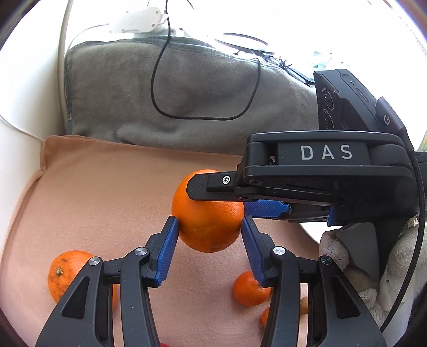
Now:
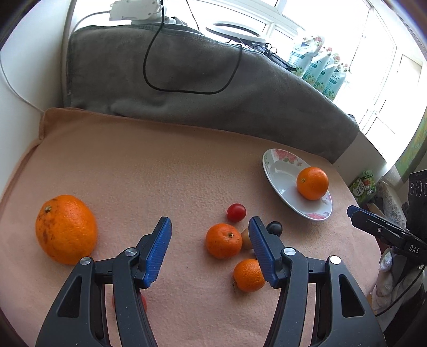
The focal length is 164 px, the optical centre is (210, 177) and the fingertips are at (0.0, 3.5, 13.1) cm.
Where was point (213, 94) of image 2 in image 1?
[231, 119]
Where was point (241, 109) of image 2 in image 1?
[262, 133]
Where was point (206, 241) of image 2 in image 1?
[234, 290]
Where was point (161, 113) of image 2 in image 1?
[174, 140]
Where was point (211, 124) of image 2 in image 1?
[229, 150]
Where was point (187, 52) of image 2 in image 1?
[200, 71]
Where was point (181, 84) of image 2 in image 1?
[195, 107]
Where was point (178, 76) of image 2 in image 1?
[191, 98]
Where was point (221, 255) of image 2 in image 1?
[251, 304]
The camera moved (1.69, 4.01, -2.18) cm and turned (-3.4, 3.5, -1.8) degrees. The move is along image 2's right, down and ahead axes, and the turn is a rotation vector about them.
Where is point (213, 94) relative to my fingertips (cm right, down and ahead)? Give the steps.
Same point in image 1: (231, 119)
Lens distortion: too large to triangulate
Depth by eye ≈ 27.1 cm
Right of the camera ≈ 0.5 cm
Down from the camera ≈ -15.1 cm
From the fingertips = (right, down, depth) - fingertips = (0.5, -15.1, 27.1) - (0.0, 3.5, 13.1) = (0.5, -18.6, 14.0) cm
Between the fingers? no
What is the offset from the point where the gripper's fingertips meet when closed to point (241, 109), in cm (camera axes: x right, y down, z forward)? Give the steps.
Same point in image 1: (262, 133)
Lens distortion: too large to triangulate
Depth by eye ≈ 29.5 cm
Right of the camera ≈ 6.1 cm
Down from the camera ≈ -13.1 cm
From the fingertips = (right, down, depth) - fingertips = (6.1, -13.1, 29.5) - (0.0, 3.5, 13.1) = (6.1, -16.6, 16.4) cm
Between the fingers? no
